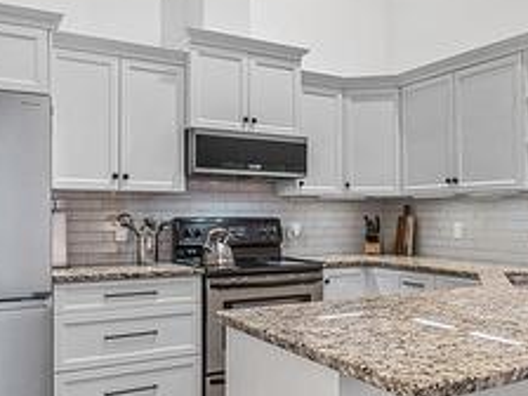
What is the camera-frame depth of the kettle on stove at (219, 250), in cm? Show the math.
Edges: (219, 226), (219, 269)
Physical size across the view ≈ 27.2 cm
Size in pixels = 269 - 226 = 43 px
Focal length ≈ 620 px
Distance = focal length * physical size / size in pixels = 620 * 27.2 / 43 = 392.2 cm
